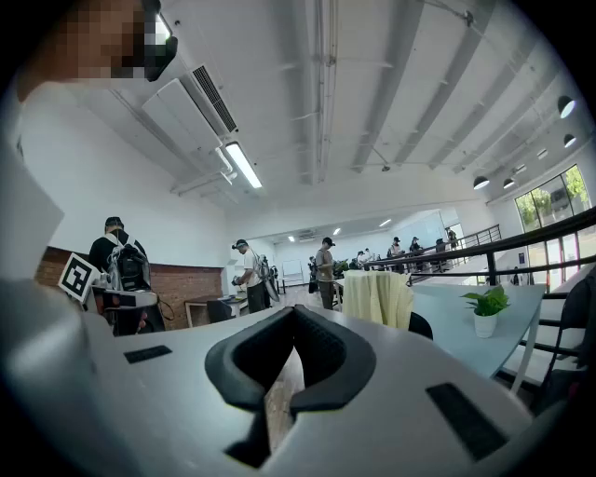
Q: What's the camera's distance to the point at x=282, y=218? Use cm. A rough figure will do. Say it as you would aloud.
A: three hundred eighty-five centimetres
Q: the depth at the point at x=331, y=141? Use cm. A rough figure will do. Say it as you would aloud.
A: two hundred seventy-three centimetres
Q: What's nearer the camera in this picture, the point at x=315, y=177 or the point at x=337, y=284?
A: the point at x=337, y=284
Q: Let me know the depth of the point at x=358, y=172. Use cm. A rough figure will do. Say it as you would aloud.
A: three hundred seventy-seven centimetres
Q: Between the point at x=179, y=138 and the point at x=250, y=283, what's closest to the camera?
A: the point at x=179, y=138
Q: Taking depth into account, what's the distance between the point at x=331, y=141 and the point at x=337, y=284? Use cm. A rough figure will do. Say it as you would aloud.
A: three hundred seven centimetres
